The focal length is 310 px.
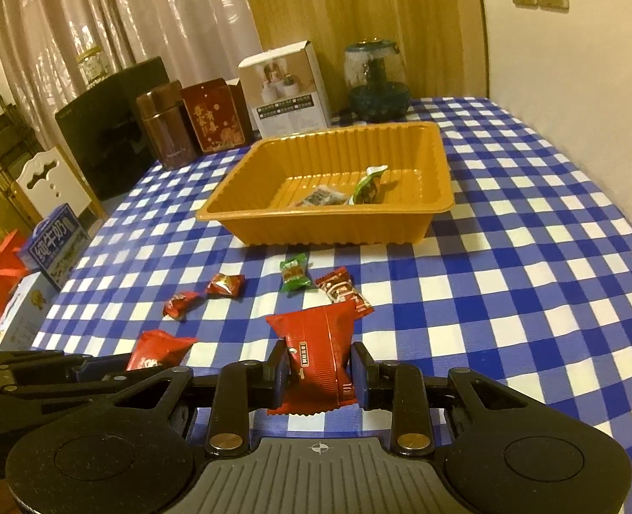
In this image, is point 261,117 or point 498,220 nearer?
point 498,220

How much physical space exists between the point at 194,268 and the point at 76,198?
53.40 inches

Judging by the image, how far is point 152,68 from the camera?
0.81 m

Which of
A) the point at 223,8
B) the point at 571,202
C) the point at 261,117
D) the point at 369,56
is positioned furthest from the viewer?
the point at 223,8

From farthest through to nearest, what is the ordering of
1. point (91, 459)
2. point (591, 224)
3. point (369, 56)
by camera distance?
point (369, 56)
point (591, 224)
point (91, 459)

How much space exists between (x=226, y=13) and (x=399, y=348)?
1567mm

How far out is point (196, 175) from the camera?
593mm

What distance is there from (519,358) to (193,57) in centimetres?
166.9

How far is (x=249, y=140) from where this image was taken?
65.3 cm

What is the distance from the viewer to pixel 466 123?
0.52 m

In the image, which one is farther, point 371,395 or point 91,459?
point 371,395

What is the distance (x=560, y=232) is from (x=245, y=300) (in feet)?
1.16

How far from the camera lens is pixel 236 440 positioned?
0.06 m

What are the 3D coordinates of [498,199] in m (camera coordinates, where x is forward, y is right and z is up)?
(0.342, 0.223, 0.073)

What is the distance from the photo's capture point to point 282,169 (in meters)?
0.48

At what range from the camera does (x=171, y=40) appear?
1191mm

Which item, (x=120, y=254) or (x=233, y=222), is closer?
(x=233, y=222)

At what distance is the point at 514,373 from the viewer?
192 mm

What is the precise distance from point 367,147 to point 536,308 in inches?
12.04

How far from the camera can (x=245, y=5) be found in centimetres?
107.4

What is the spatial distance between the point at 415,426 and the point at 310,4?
722 millimetres

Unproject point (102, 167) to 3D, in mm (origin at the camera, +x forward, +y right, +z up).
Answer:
(848, -697, 300)

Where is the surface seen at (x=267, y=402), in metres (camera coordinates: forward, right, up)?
(0.088, -0.014, -0.043)
